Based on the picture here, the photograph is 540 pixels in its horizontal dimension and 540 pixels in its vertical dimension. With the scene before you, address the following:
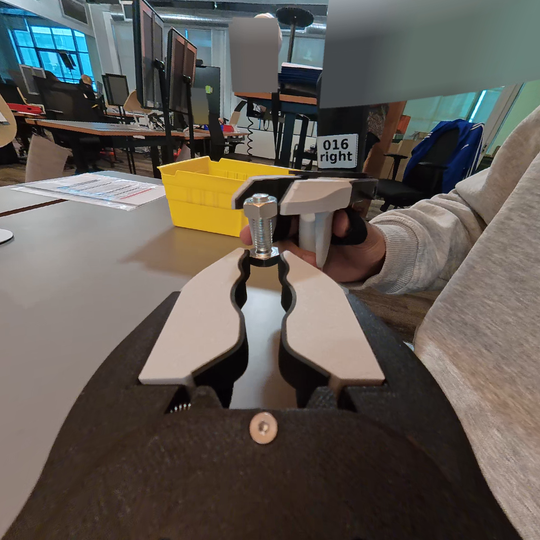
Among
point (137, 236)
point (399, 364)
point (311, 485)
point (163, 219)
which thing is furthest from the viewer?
point (163, 219)

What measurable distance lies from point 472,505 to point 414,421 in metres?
0.014

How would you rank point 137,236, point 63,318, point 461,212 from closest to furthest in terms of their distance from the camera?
point 63,318 < point 461,212 < point 137,236

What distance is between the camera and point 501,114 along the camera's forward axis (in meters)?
3.243

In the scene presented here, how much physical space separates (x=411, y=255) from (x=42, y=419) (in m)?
0.334

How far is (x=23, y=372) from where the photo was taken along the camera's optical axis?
0.580 ft

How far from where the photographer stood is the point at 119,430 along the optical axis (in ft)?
0.174

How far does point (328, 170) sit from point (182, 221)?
0.289 m

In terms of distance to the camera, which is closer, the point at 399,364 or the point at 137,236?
the point at 399,364

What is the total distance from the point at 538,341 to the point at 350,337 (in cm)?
18.6

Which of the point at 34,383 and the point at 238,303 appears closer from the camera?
the point at 238,303

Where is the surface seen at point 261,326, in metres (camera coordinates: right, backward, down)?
(-0.010, -0.247, 0.059)

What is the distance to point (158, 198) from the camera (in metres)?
0.572

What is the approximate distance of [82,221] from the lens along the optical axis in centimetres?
40.9

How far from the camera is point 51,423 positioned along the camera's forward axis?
0.495 ft

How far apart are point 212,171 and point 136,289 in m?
0.385

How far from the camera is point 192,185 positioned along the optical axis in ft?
1.238

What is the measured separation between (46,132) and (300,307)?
4055 millimetres

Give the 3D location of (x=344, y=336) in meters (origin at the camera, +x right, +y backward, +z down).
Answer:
(0.024, -0.076, 0.021)

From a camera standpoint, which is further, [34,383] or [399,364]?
[34,383]

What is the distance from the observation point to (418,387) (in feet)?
0.204

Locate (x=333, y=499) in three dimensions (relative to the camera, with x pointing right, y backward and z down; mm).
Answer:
(11, -41, 40)

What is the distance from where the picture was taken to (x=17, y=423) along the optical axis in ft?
0.488
